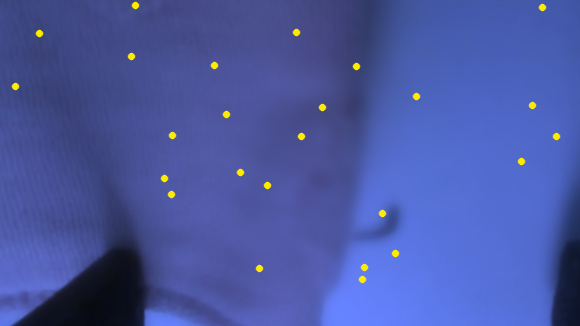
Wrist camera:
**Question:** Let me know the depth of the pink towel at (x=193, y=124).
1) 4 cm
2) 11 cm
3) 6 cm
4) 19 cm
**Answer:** 2) 11 cm

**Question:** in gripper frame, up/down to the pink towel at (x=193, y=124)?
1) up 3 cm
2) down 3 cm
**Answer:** 1) up 3 cm

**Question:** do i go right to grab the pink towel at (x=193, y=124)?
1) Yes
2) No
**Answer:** 2) No

